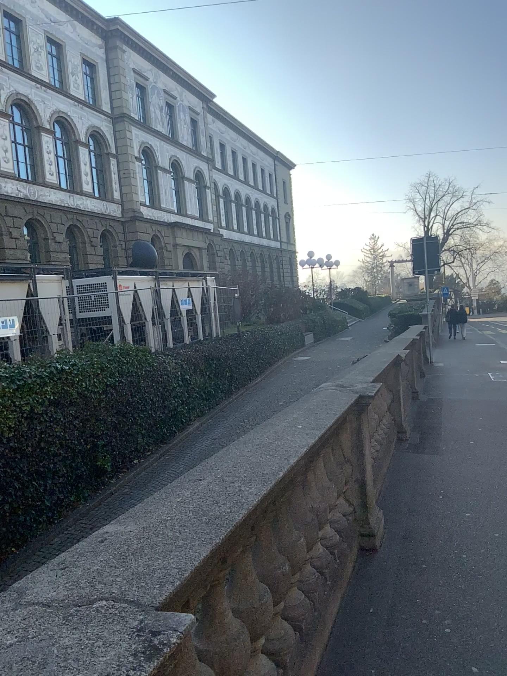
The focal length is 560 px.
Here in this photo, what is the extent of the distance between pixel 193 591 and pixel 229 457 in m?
0.83

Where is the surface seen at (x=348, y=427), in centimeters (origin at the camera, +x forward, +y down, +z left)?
(376, 65, -64)

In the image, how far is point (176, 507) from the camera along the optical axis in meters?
1.50

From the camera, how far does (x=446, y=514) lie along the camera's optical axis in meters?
4.22

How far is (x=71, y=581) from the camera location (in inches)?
43.0

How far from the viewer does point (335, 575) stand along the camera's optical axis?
3039 mm

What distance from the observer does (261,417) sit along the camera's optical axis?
295 cm

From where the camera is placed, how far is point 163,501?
1.54m

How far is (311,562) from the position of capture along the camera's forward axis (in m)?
2.74

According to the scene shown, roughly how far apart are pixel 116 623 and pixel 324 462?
7.21ft

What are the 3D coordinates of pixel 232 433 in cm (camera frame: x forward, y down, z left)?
(255, 46, 9)

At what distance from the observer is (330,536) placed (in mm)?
3064

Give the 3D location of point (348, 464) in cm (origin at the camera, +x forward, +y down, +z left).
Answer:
(380, 91, -65)

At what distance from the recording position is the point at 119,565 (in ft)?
3.83

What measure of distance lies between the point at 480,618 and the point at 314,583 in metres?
0.91
